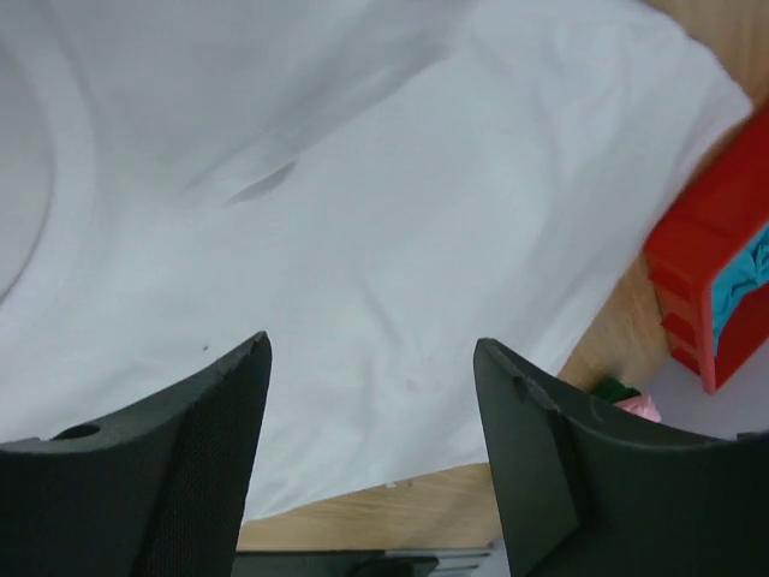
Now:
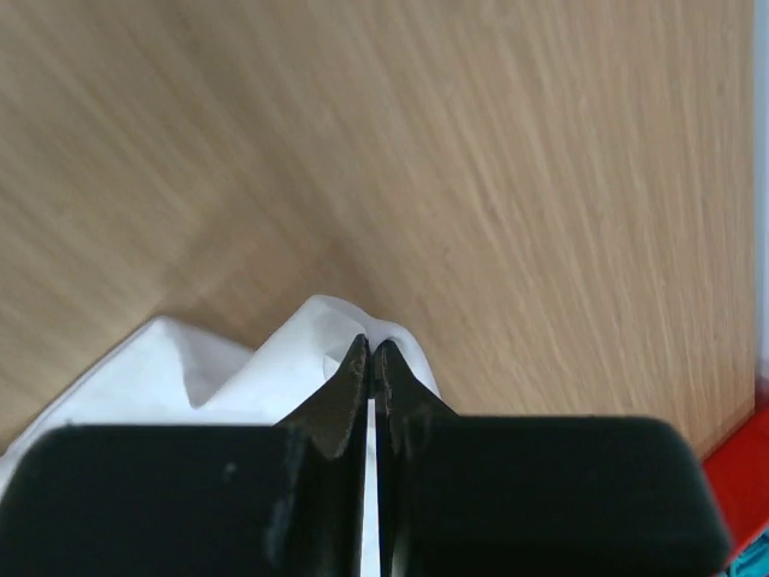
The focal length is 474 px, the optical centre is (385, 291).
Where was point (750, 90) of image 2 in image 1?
out of view
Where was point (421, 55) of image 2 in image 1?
out of view
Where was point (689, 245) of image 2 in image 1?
out of view
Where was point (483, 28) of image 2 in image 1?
out of view
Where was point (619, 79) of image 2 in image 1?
out of view
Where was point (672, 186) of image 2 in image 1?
out of view
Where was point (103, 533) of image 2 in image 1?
on the gripper
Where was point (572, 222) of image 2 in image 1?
out of view
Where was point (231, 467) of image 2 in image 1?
on the gripper
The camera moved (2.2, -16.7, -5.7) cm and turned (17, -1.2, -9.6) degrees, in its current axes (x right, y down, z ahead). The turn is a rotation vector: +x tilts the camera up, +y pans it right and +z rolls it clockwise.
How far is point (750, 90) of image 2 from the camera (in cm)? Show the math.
In image 1: out of view, so can't triangulate
Estimated depth ~ 31.5 cm
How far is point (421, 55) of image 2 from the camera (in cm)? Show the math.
In image 1: out of view, so can't triangulate
Estimated depth ~ 20.5 cm
